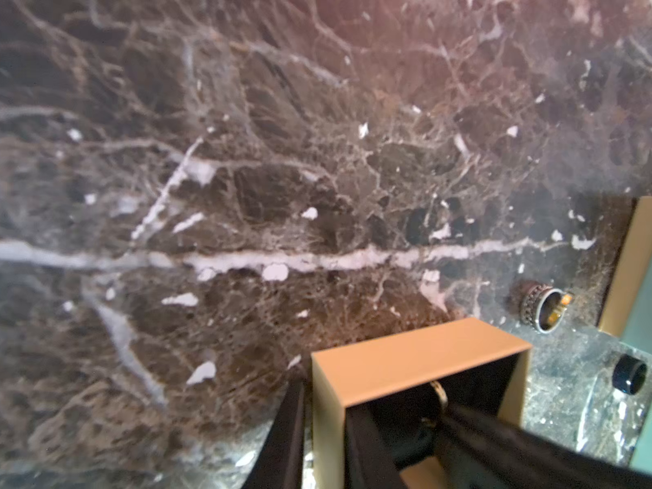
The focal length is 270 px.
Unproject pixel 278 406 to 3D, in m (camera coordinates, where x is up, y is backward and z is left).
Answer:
(-0.053, -0.097, 0.017)

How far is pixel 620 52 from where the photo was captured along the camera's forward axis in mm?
135

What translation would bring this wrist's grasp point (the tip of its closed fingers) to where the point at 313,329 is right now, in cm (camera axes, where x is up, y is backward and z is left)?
(2.0, 0.0, 0.2)

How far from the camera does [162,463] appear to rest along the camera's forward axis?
8.5 centimetres

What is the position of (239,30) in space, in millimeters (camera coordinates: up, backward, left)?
(54, -72, 23)

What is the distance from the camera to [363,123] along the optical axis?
91 millimetres

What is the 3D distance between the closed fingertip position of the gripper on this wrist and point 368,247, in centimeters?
5.0

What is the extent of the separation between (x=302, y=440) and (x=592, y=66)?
19.2 cm

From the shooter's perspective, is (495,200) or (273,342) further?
(495,200)

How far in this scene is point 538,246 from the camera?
0.447 ft

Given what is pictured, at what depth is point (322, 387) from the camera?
0.292ft

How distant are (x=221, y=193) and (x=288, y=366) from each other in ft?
0.192

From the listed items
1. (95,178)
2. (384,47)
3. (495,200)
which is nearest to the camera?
(95,178)

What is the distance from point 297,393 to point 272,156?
6.8 cm

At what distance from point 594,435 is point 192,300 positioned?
0.268 meters

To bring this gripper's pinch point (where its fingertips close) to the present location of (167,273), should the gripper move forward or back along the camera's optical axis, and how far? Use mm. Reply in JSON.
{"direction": "back", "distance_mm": 20}

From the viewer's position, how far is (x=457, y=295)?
0.121 m

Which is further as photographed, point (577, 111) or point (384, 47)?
point (577, 111)

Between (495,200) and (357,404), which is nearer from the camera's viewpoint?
(357,404)

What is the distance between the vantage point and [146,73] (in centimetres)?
6.6

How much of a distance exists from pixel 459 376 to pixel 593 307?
11.8cm

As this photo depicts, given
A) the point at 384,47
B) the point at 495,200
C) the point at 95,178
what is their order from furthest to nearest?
the point at 495,200
the point at 384,47
the point at 95,178

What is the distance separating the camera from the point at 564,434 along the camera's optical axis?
17.7cm

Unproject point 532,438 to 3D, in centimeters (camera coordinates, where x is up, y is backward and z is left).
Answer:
(-5.4, -8.5, -6.1)

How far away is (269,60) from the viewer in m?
0.076

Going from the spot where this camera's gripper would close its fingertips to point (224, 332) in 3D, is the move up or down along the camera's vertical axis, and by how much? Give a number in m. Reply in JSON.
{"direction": "up", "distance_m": 0.022}

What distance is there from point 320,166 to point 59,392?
0.092 metres
